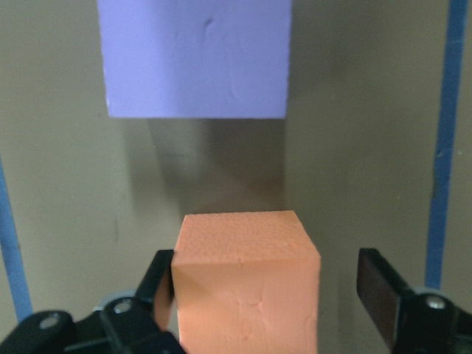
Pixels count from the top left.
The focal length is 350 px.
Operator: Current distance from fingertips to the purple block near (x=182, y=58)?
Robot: 9.5 cm
